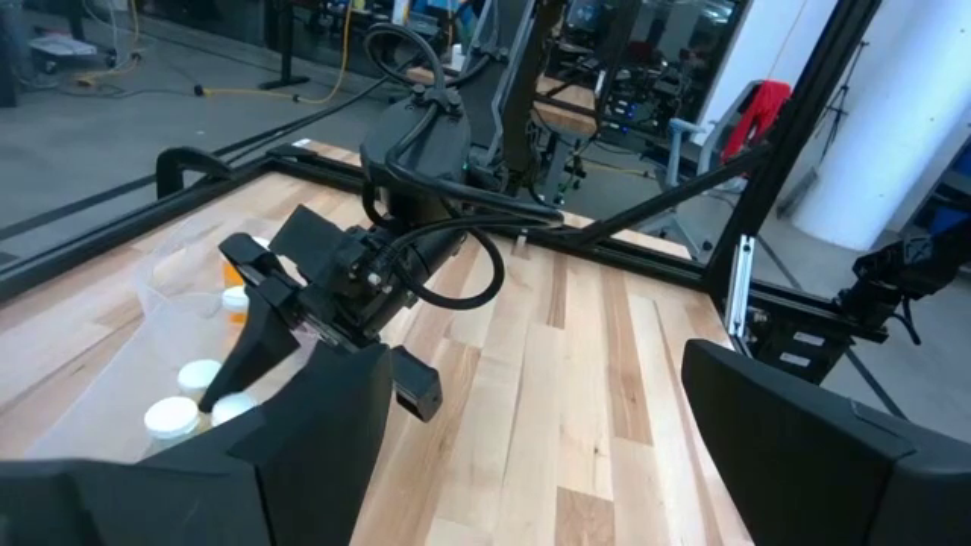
In 3D, how far are the fingertips from the white cap near (173, 411) in centimetres? Say it as you would aloud. -> twenty-seven centimetres
